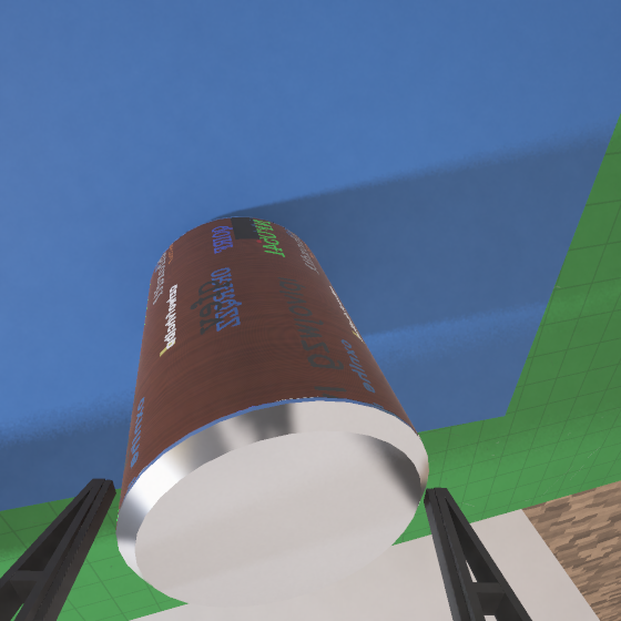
the can seen at (258,427) or pixel (119,175) farther away: pixel (119,175)
estimated depth of pixel (599,360): 28.0 cm
farther one between pixel (336,173) and pixel (469,506): pixel (469,506)
est. distance the can seen at (258,427) to pixel (560,124): 18.5 cm
pixel (560,124) depth value: 18.1 cm
